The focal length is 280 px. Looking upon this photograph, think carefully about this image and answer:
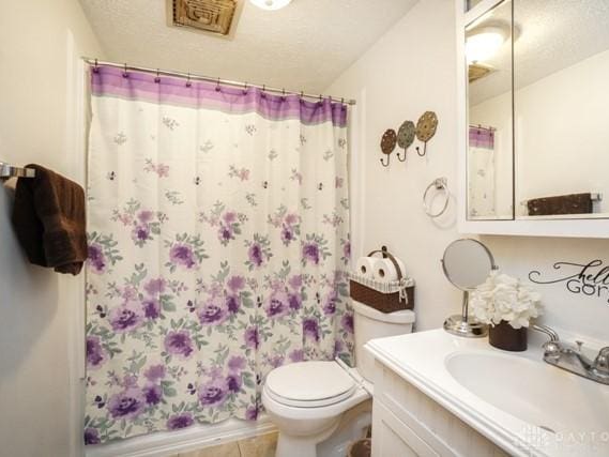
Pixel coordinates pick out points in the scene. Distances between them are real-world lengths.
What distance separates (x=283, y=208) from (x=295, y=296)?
535 millimetres

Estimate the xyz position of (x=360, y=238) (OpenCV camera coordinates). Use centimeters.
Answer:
(36, 6, 179)

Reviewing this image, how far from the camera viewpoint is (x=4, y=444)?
76 centimetres

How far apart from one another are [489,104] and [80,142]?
5.83ft

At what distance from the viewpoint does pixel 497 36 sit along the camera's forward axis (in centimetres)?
93

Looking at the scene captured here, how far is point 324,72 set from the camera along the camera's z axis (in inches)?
75.9

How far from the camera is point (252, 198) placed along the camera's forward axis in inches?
62.2

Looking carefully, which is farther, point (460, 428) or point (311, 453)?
point (311, 453)

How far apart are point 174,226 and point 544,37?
1650mm

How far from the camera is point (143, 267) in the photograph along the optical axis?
4.67ft

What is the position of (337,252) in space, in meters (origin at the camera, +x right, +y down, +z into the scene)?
(0.22, 0.15, 1.81)

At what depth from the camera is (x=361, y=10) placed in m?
1.34

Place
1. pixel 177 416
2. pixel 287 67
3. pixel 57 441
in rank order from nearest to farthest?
pixel 57 441, pixel 177 416, pixel 287 67

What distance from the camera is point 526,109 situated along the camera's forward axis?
870 millimetres

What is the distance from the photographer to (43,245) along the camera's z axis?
868mm

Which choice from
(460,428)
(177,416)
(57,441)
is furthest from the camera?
(177,416)

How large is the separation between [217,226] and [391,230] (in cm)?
95

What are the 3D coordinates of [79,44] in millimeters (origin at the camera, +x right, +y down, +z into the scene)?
(-1078, -883, 1332)

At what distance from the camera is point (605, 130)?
706 mm

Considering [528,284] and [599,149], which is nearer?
[599,149]

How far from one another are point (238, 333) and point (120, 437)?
0.74 metres

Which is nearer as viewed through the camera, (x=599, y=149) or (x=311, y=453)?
(x=599, y=149)

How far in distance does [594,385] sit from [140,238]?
1743 millimetres
